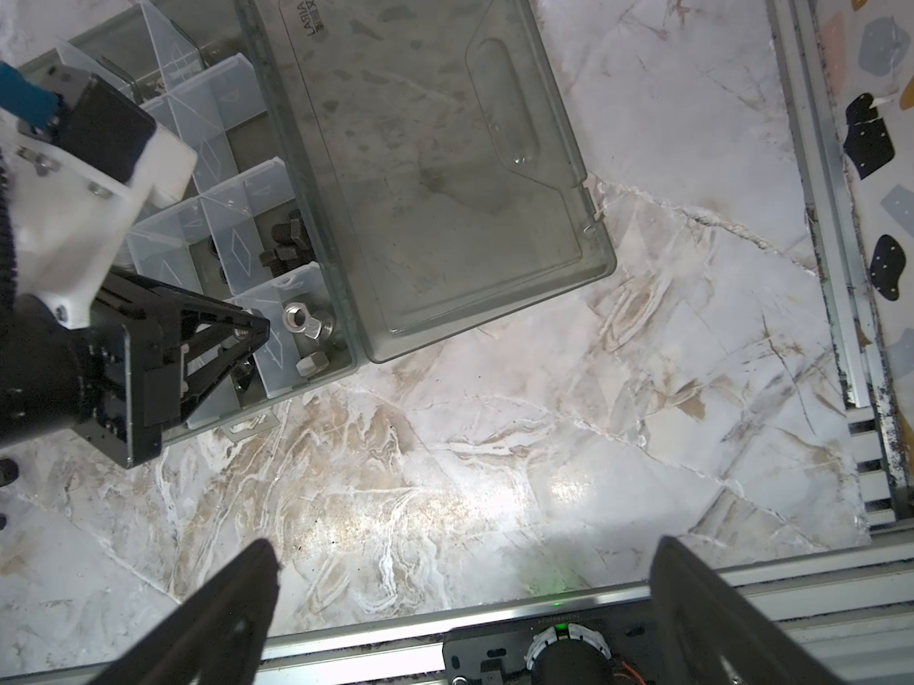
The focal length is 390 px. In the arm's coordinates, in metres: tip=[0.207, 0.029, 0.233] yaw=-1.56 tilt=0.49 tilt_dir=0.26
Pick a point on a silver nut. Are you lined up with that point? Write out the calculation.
Silver nut: pixel (311, 365)
Where the gripper would land: (497, 408)
Error right in the image ≈ -0.144 m
Error up in the image ≈ 0.035 m
Image right, in the arm's axes = (cos(yaw), sin(yaw)) = (cos(-1.56), sin(-1.56)) = (0.011, -1.000)
Image up, in the arm's axes = (-sin(yaw), cos(yaw)) = (1.000, 0.011)
Move = error right · image right + error up · image up = -0.144 · (0.011, -1.000) + 0.035 · (1.000, 0.011) = (0.033, 0.144) m
New position = tip + move = (0.207, 0.029) + (0.033, 0.144) = (0.240, 0.173) m
Length of the move = √(0.033² + 0.144²) = 0.148 m
Lined up (within 0.02 m)? 0.148 ≥ 0.02, so no
